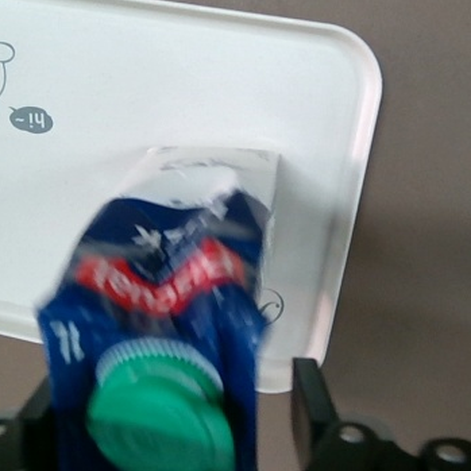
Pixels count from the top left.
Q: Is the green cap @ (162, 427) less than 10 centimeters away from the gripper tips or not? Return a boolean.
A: true
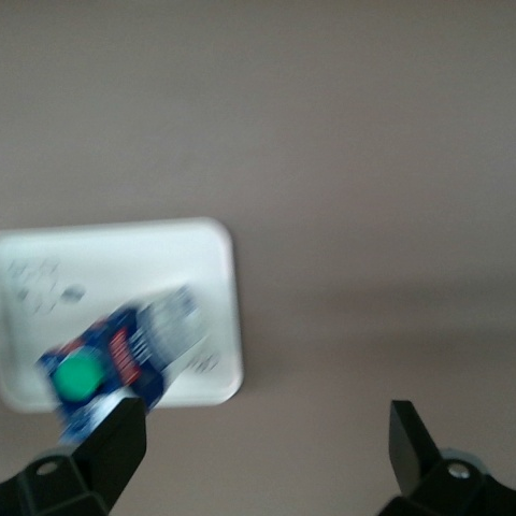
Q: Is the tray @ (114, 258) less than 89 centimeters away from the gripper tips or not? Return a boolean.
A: true
